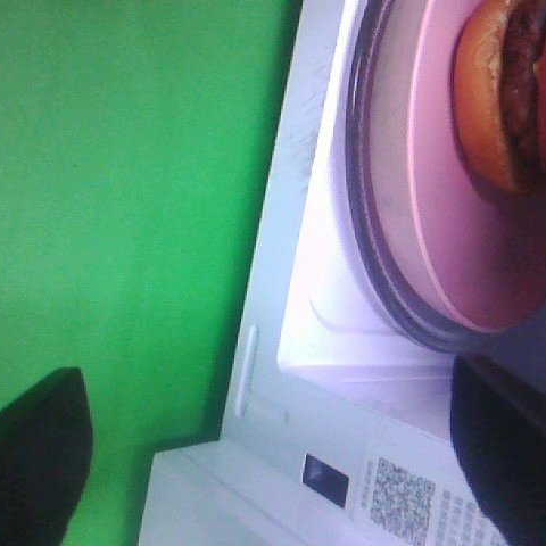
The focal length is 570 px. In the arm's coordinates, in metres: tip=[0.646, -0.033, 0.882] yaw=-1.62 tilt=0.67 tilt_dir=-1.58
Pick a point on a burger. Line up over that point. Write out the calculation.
Burger: at (536, 92)
Spot straight below the gripper: (39, 241)
Offset right in the image ≈ 0.185 m
Offset up in the image ≈ 0.053 m
Image right, in the arm's axes = (cos(yaw), sin(yaw)) = (cos(-1.62), sin(-1.62)) = (-0.049, -0.999)
Image up, in the arm's axes = (-sin(yaw), cos(yaw)) = (0.999, -0.049)
Move = offset right × image right + offset up × image up = 0.185 × (-0.049, -0.999) + 0.053 × (0.999, -0.049) = (0.044, -0.187) m
Target = tip + move = (0.646, -0.033) + (0.044, -0.187) = (0.690, -0.220) m
Length of the move = √(0.044² + (-0.187)²) = 0.192 m
Lined up already (within 0.02 m)? 0.192 ≥ 0.02, so no
